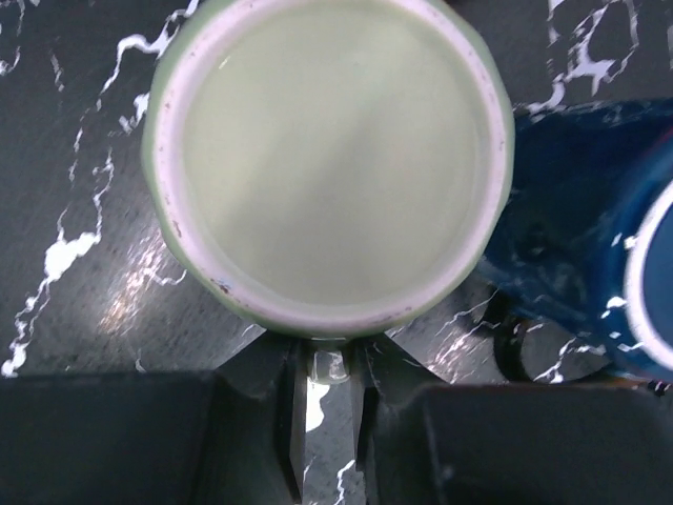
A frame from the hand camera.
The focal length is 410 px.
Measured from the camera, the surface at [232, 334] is 18.7 cm away.
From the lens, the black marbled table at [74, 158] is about 16.1 cm away.
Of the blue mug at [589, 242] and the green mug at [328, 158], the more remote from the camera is the blue mug.
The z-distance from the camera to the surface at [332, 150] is 8.6 cm.
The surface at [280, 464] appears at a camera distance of 6.5 cm.
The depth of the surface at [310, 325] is 9.2 cm.
